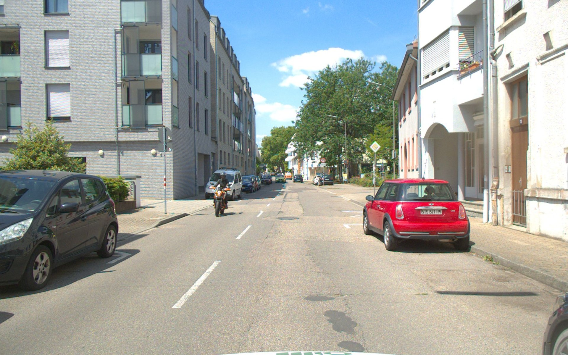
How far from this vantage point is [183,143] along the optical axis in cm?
3006

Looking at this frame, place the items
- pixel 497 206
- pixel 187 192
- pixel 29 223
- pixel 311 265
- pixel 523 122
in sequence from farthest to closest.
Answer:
1. pixel 187 192
2. pixel 497 206
3. pixel 523 122
4. pixel 311 265
5. pixel 29 223

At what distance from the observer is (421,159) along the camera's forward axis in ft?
67.0

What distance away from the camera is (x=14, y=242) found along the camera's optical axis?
657 cm

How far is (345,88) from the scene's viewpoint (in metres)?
65.2

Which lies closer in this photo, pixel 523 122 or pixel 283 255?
pixel 283 255

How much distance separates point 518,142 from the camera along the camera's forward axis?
12197mm

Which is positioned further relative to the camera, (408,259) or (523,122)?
(523,122)

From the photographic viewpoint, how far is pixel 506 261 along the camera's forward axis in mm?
8151

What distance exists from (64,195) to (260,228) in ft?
21.1

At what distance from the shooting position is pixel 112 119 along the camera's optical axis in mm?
27203

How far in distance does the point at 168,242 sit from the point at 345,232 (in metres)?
4.54

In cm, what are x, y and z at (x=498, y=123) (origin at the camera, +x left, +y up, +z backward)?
(-560, 129, -1276)

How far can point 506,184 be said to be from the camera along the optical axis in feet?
40.8

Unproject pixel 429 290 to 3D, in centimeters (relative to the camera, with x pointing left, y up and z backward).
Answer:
(-190, -149, -645)

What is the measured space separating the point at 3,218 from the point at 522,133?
1126 cm

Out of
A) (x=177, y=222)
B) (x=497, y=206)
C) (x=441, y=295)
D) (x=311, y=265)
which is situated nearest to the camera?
(x=441, y=295)

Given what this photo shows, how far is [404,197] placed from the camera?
967cm

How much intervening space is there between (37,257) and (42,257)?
0.10 metres

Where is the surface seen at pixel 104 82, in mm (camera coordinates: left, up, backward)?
(10479, 4971, -27168)

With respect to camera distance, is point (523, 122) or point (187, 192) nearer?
point (523, 122)

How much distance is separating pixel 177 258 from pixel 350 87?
59506 millimetres

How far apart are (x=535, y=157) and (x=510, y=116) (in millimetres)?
1894
